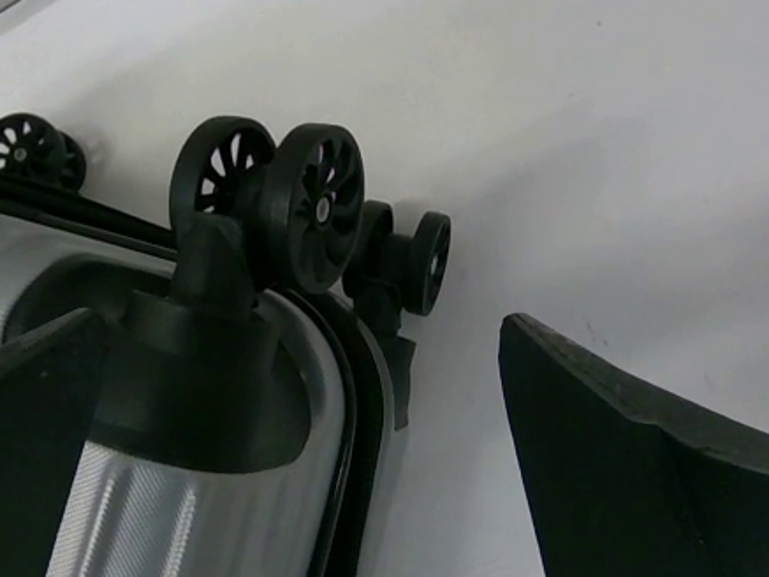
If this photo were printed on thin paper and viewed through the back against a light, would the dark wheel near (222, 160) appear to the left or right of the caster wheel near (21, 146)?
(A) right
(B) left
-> B
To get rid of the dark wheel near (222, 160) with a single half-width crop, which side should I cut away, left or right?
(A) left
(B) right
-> A
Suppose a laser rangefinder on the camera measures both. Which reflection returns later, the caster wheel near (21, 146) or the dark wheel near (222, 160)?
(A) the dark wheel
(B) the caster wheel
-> B
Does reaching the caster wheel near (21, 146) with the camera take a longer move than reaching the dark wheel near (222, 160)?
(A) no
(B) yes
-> B
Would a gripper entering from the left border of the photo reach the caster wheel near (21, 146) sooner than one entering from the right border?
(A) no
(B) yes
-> B
